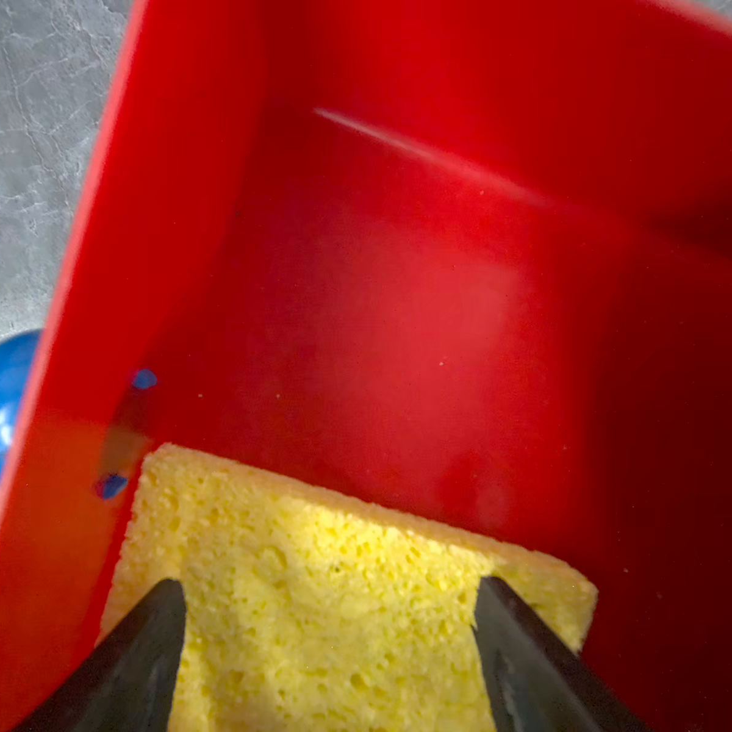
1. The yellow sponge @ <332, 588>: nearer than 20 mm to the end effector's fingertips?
yep
